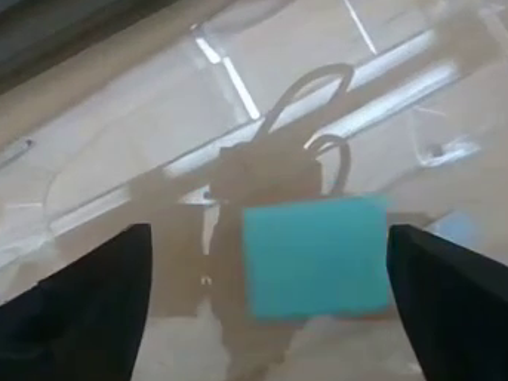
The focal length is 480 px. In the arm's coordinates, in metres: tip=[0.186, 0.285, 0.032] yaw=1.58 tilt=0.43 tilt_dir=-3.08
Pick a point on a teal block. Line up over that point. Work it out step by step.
Teal block: at (314, 240)
Going straight down, the gripper lands at: (264, 249)
Offset right in the image ≈ 0.013 m
Offset up in the image ≈ 0.003 m
Image right, in the arm's axes = (cos(yaw), sin(yaw)) = (cos(1.58), sin(1.58)) = (-0.009, 1.000)
Image up, in the arm's axes = (-sin(yaw), cos(yaw)) = (-1.000, -0.009)
Move = offset right * image right + offset up * image up = 0.013 * (-0.009, 1.000) + 0.003 * (-1.000, -0.009) = (-0.003, 0.013) m
Target = tip + move = (0.186, 0.285) + (-0.003, 0.013) = (0.183, 0.298) m
Length of the move = sqrt((-0.003)^2 + 0.013^2) = 0.013 m
Lined up to begin with (within 0.02 m)? 0.013 < 0.02, so yes
